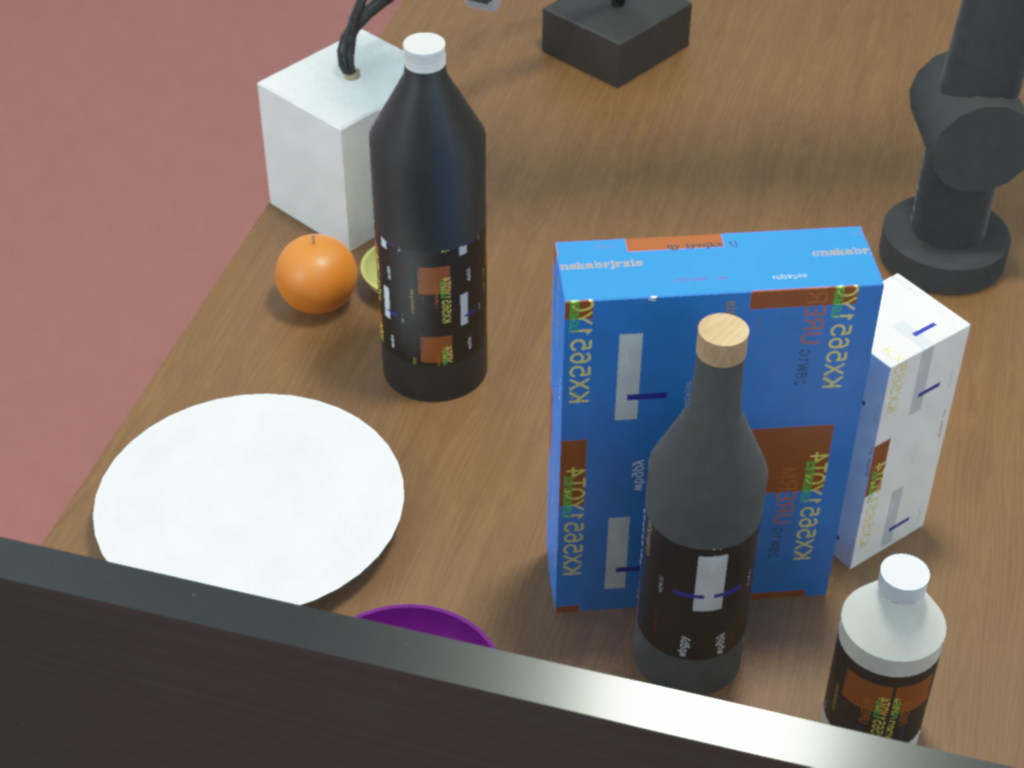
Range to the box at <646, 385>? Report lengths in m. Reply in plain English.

Seen from the camera, the box at <646, 385> lies at a depth of 1.11 meters.

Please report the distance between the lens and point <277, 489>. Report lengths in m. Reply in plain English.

Point <277, 489> appears at a camera distance of 1.34 meters.

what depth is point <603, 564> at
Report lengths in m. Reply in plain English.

Point <603, 564> has a depth from the camera of 1.22 meters.

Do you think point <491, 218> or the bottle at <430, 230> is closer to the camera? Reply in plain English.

Looking at point <491, 218> and the bottle at <430, 230>, what sits nearer the lens is the bottle at <430, 230>.

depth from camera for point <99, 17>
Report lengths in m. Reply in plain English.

From the viewpoint of this photo, point <99, 17> is 3.07 meters away.

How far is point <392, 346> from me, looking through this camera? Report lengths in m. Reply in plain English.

The depth of point <392, 346> is 1.40 meters.

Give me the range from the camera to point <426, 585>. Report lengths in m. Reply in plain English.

The distance between the lens and point <426, 585> is 1.27 meters.

